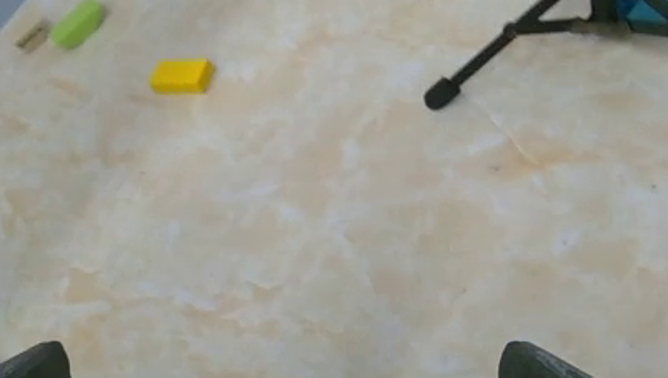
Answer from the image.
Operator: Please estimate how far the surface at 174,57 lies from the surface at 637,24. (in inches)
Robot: 14in
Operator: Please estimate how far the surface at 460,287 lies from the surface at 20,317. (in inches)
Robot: 13in
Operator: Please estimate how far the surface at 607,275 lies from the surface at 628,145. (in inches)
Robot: 3in
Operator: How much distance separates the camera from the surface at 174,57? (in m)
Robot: 0.61m
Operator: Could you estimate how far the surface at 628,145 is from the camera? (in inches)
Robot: 16in
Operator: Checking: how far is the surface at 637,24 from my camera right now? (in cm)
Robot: 43cm
